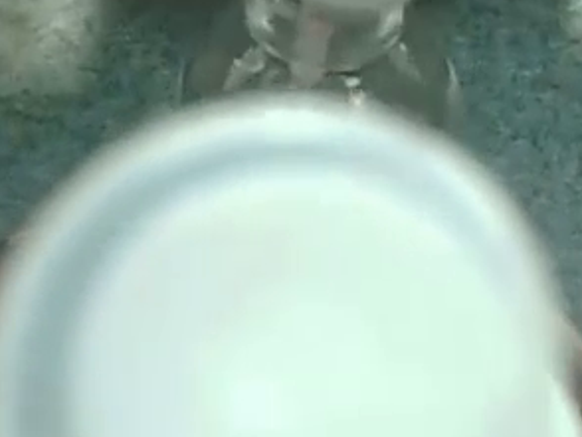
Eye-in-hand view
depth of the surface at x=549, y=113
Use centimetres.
24.0

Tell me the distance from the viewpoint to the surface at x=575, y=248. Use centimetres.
21.7

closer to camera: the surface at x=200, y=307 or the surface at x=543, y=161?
surface at x=200, y=307

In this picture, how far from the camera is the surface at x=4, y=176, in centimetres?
22.9

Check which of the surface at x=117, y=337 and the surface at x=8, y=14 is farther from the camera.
surface at x=8, y=14

